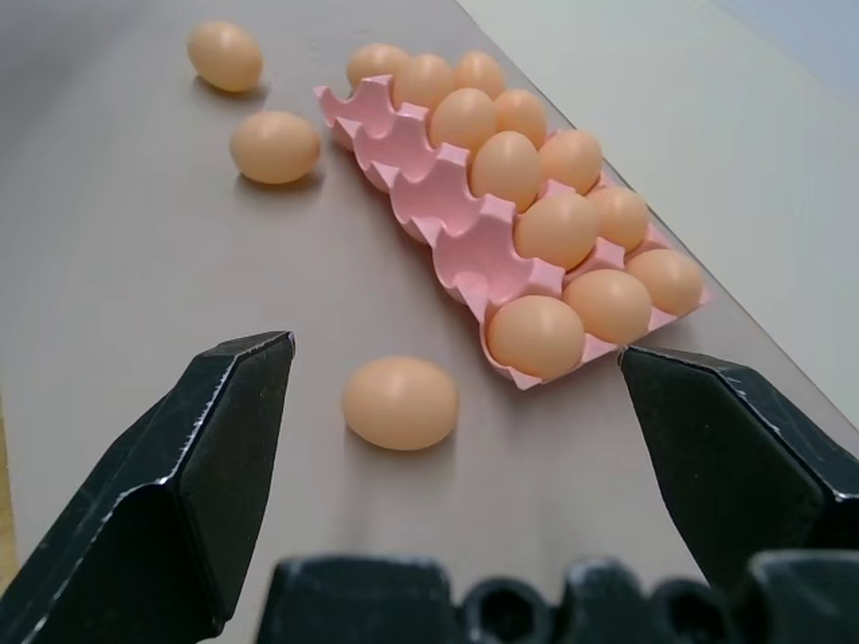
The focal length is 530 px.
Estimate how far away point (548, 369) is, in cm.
22.6
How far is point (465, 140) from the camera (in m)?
0.299
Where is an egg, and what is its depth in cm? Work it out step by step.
Position in the image: (400, 399)
Edge pixels: (341, 403), (458, 403)
Apparent span = 458 - 341 = 117 px
Real span ~ 4.7 cm
Distance = focal length * real span / apparent span = 530 * 4.7 / 117 = 21.3 cm
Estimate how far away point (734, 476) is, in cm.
6.9
